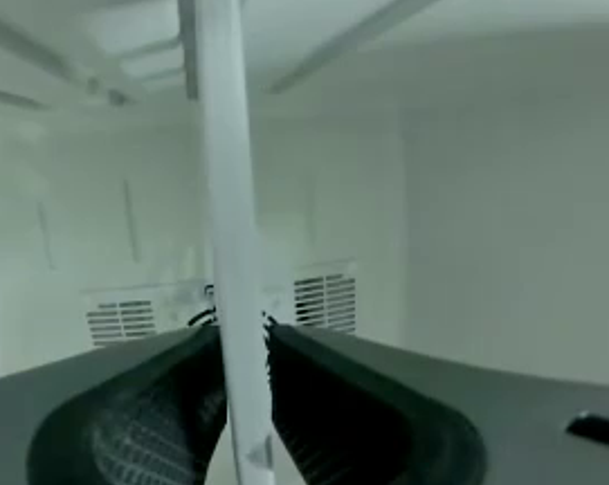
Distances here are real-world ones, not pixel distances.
Measured point to point, the point at <313, 209> and the point at <308, 268> are 42 millimeters apart.
The distance separating the point at <102, 194> and the point at <275, 203> is roughly 113 millimeters.
The point at <340, 131> is at a depth of 226 millimeters.
In camera coordinates, the point at <48, 268> has a depth of 188 millimeters.
Of the point at <102, 194> and the point at <277, 209>, the more distant from the viewpoint is the point at <277, 209>.
From the lens, the point at <308, 268> is about 244 millimeters away.
The distance from the camera to the point at <313, 209> comes out to 235 millimeters.
